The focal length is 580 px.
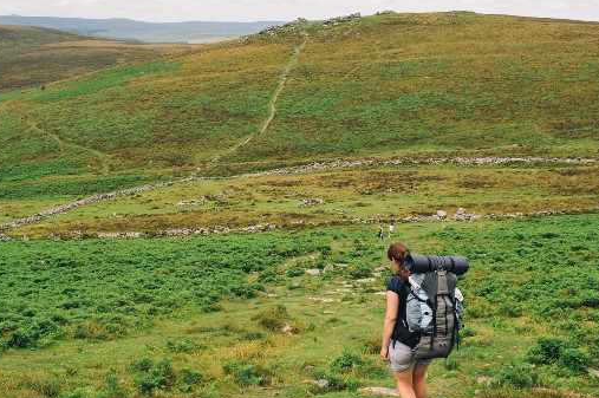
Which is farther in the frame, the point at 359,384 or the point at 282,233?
the point at 282,233

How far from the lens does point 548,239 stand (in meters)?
34.7

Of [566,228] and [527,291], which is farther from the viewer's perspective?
[566,228]

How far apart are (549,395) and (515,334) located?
6.44 meters

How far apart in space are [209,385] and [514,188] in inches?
1865

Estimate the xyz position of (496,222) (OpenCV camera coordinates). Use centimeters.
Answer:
(1451, 175, 4249)

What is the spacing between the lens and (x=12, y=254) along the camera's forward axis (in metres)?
38.3

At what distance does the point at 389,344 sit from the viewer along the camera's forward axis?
10.7m

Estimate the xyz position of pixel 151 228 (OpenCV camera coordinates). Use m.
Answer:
(-12.06, 2.43, 47.47)

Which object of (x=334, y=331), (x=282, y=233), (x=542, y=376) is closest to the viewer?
(x=542, y=376)

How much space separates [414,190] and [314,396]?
146 ft

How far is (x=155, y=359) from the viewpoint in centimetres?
1755

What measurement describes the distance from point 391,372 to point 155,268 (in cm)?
1994

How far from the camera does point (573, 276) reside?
25157 mm

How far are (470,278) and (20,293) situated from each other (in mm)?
21421

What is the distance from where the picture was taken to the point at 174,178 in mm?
72606

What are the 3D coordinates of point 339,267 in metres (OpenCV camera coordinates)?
(2.19, 3.75, 31.55)

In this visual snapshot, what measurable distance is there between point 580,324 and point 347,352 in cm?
823

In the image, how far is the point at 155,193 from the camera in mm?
64686

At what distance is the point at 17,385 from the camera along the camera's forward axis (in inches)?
570

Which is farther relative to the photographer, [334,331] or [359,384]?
[334,331]

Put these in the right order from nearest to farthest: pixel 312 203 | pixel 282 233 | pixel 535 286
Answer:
pixel 535 286, pixel 282 233, pixel 312 203

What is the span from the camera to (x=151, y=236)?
44892mm
